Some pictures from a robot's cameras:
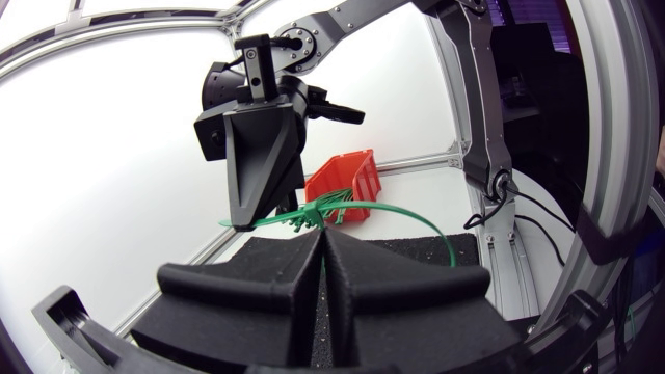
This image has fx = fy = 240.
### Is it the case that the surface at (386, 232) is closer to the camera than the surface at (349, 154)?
Yes.

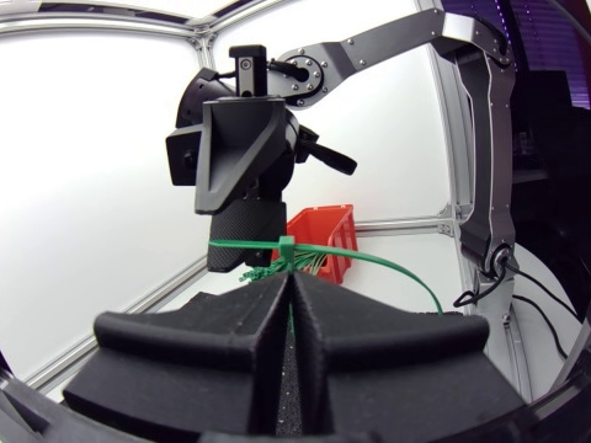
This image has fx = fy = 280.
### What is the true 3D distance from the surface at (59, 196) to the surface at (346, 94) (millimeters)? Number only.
773

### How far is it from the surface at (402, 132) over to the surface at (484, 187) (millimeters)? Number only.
431

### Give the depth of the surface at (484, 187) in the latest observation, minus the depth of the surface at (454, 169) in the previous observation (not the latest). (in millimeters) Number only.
-345

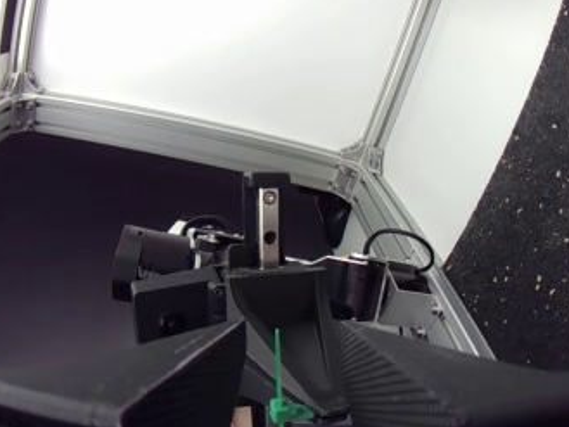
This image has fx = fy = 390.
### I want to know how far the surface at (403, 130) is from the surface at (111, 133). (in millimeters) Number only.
564

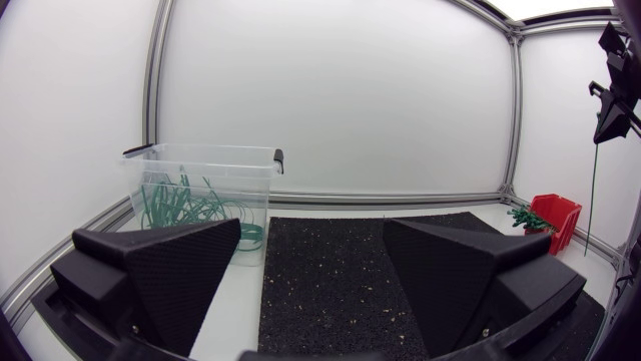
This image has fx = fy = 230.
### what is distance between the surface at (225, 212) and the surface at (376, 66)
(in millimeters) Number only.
549

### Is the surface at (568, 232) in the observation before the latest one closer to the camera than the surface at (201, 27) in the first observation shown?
Yes.

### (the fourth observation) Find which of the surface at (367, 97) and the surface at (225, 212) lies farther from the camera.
surface at (367, 97)

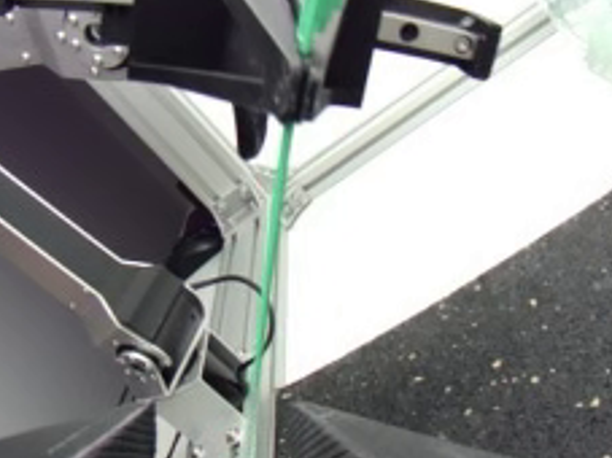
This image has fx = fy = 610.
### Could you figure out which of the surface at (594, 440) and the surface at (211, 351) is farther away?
surface at (211, 351)

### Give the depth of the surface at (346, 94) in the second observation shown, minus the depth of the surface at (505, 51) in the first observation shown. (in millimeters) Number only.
-463

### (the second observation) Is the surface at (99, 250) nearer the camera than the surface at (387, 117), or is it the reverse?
surface at (99, 250)

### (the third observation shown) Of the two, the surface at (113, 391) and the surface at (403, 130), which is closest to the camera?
surface at (113, 391)

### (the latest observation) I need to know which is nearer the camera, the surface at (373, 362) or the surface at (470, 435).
surface at (470, 435)

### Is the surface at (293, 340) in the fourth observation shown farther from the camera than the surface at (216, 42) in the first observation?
No.

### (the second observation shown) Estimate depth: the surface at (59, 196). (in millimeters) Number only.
447

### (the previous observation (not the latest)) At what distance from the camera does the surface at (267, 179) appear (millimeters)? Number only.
299

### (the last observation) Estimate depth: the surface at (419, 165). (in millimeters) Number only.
700

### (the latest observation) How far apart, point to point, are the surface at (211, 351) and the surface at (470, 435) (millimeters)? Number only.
235

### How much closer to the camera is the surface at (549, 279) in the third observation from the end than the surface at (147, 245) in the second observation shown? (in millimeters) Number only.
356

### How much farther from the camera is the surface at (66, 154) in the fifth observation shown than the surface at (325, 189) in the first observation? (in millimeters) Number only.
1817

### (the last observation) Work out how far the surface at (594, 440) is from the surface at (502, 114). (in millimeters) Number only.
441

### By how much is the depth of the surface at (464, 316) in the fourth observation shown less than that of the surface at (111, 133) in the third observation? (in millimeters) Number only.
668

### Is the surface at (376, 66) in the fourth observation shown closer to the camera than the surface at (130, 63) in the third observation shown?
Yes.

